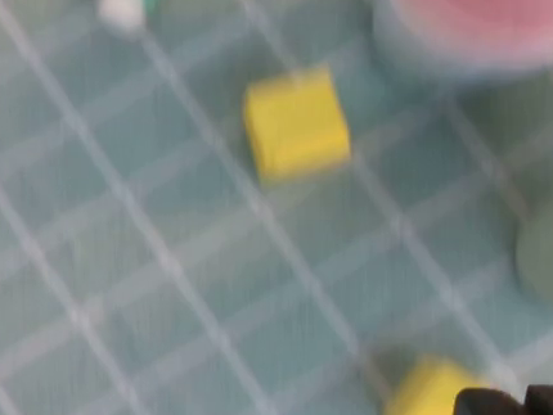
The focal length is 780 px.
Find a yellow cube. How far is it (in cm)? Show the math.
Position in the image: (296, 125)
Opposite edges: (248, 136), (341, 112)
Span in the image = sqrt((341 - 248)**2 + (136 - 112)**2) = 96 px
Physical span ~ 4.0 cm
Depth = focal length * physical span / span in the image = 780 * 4.0 / 96 = 32.5 cm
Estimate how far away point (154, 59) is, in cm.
36.5
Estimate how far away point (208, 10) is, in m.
0.37
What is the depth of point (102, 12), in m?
0.36
